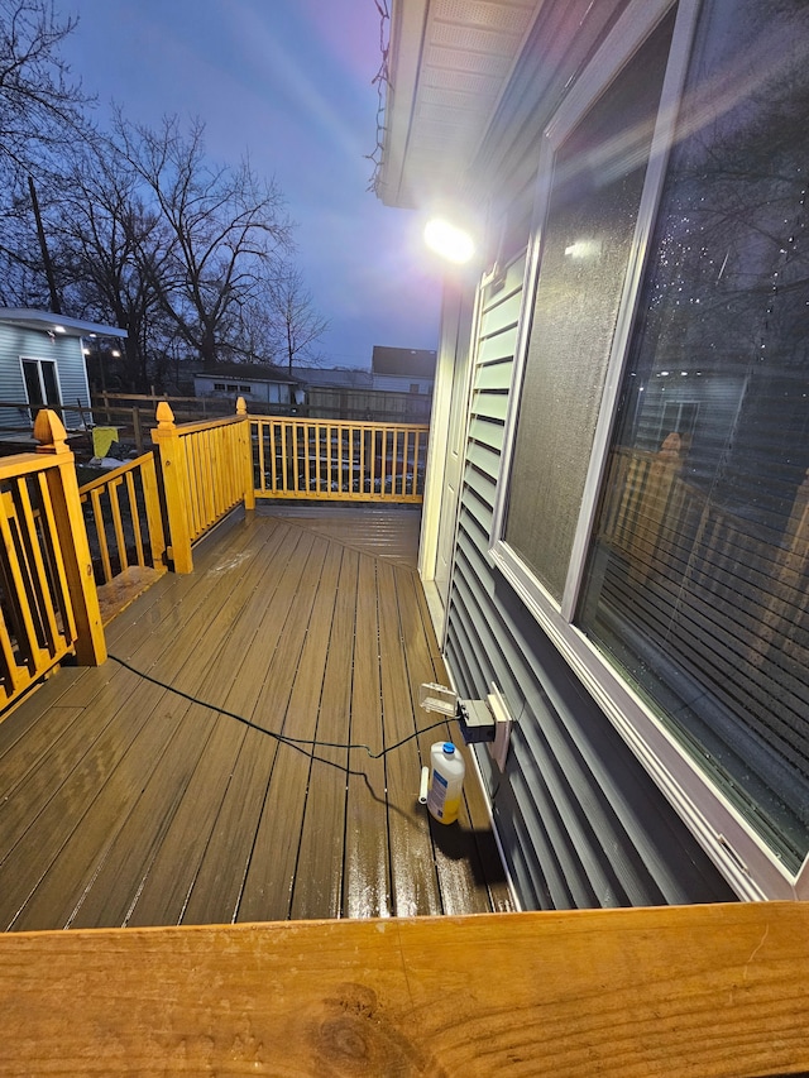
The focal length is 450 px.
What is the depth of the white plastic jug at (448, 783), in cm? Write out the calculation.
Edge pixels: (449, 742), (443, 824)
True size ≈ 30.0 cm
Apparent size = √((449 - 443)² + (824 - 742)²) = 82 px
Depth = focal length · true size / apparent size = 450 · 30.0 / 82 = 164.6 cm
